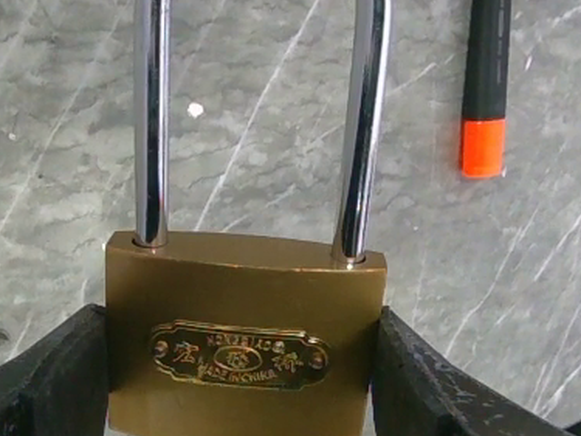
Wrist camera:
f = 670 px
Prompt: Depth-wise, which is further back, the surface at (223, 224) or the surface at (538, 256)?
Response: surface at (538, 256)

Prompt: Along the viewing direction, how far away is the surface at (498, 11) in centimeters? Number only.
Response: 36.3

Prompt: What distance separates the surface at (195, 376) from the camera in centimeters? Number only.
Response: 13.6

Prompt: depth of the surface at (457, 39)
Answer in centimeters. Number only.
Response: 36.8

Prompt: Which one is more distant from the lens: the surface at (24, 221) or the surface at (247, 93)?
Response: surface at (247, 93)

